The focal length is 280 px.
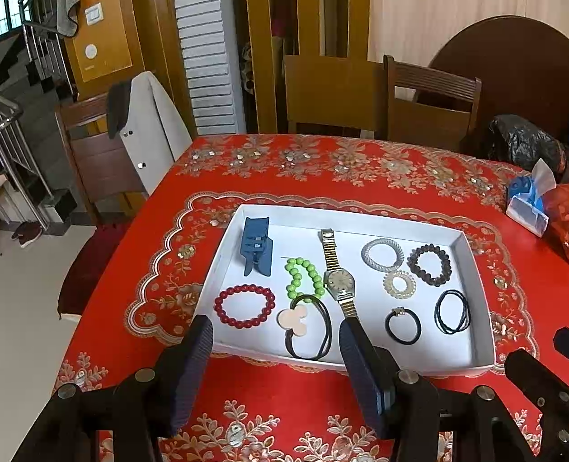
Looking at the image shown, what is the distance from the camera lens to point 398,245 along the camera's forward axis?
0.367 metres

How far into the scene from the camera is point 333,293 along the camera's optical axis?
1.045 ft

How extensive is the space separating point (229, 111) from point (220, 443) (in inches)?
44.49

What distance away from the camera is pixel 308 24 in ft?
2.580

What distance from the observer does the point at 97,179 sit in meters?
0.838

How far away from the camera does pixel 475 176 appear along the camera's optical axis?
52.8cm

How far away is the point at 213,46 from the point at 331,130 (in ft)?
1.872

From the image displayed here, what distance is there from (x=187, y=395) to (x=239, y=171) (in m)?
0.482

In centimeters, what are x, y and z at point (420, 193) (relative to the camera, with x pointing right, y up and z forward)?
(25.1, 7.3, 47.1)

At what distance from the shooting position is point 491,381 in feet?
0.740

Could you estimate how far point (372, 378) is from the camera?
76 millimetres

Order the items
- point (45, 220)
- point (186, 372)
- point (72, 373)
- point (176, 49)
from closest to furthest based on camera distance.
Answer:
point (186, 372) → point (72, 373) → point (176, 49) → point (45, 220)

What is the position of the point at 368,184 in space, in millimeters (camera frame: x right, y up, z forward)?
(151, 85, 485)

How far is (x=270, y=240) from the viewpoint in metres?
0.381

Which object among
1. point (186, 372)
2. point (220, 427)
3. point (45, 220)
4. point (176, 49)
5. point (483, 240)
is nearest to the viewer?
point (186, 372)

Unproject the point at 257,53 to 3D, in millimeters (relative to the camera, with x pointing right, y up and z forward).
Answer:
(-94, 667, 889)

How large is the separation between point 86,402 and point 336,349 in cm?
25.7

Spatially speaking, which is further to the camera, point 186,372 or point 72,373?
point 72,373

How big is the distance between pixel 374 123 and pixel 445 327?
0.855 m

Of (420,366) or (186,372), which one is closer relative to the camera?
(186,372)

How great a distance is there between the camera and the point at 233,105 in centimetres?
105.6

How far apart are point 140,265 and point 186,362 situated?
0.334 metres

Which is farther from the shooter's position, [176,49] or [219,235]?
[176,49]
